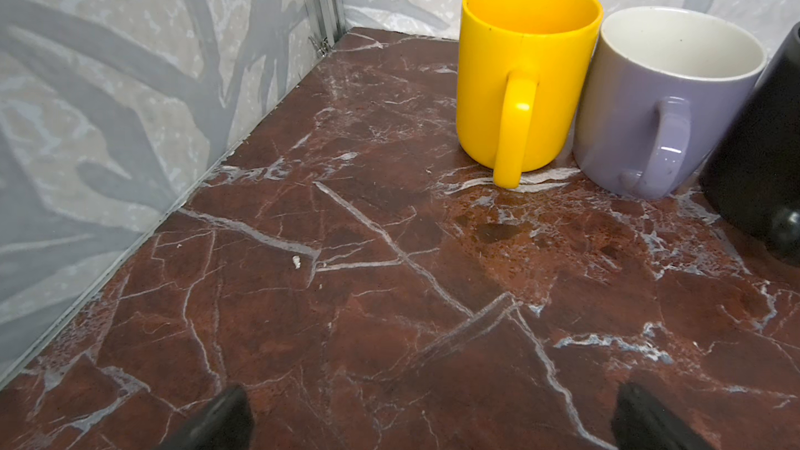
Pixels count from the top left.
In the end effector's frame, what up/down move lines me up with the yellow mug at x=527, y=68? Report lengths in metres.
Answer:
up: 0.054
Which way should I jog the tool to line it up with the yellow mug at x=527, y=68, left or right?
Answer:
right
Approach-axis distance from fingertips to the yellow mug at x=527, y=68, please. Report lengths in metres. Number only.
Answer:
0.146
